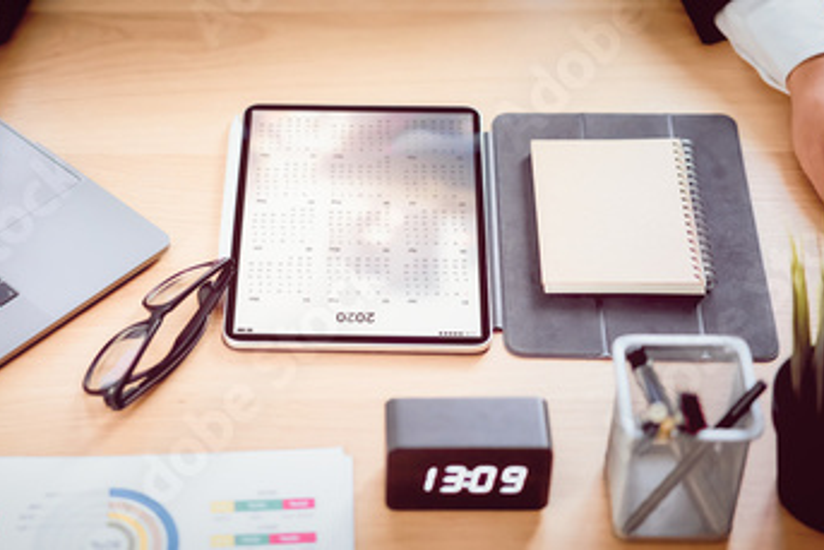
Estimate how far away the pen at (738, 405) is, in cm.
64.3
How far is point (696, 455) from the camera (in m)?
0.686
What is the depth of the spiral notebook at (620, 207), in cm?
88.7
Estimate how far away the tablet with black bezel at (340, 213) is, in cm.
84.5
